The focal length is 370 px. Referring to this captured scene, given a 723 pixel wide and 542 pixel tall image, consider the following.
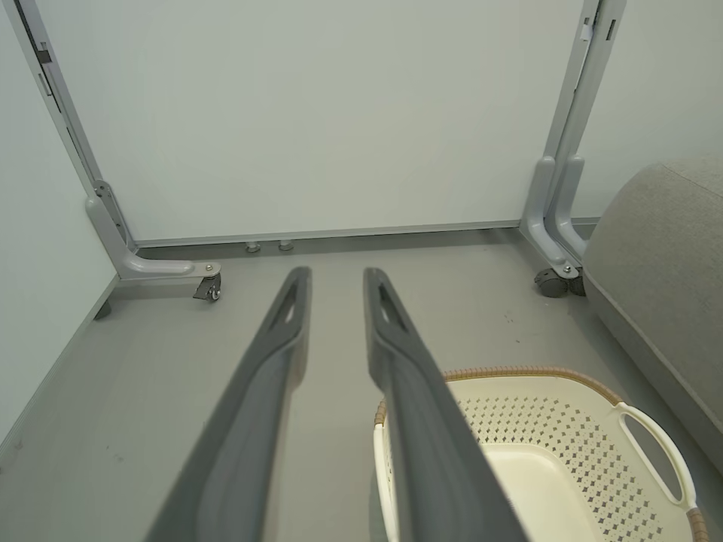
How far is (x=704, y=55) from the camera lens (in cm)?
73.3

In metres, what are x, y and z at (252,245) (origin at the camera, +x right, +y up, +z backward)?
(-0.279, 0.067, -0.926)

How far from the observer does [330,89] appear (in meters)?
0.689

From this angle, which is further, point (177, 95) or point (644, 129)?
point (644, 129)

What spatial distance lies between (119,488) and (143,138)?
0.625m

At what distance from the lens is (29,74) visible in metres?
0.494

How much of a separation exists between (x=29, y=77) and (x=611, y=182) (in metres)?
1.164

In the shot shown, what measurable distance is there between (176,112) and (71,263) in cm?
34.1

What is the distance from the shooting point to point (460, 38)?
66.6 cm

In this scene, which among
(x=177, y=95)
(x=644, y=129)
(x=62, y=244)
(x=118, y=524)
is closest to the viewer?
(x=118, y=524)

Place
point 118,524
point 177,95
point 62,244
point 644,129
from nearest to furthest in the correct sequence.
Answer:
1. point 118,524
2. point 62,244
3. point 177,95
4. point 644,129

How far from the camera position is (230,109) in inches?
27.01

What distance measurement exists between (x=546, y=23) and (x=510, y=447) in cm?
72.1

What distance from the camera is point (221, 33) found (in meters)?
0.604

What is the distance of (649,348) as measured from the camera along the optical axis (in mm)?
572

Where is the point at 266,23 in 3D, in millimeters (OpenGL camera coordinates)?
(-163, 429, -606)

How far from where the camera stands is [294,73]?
26.06 inches

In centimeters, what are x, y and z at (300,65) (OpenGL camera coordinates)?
(-11.0, 37.8, -65.7)

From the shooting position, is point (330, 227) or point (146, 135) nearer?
point (146, 135)

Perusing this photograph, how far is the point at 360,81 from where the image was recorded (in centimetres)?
68.8

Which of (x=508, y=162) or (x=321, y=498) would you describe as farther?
(x=508, y=162)

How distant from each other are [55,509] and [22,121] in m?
0.568

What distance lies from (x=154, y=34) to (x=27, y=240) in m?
0.407
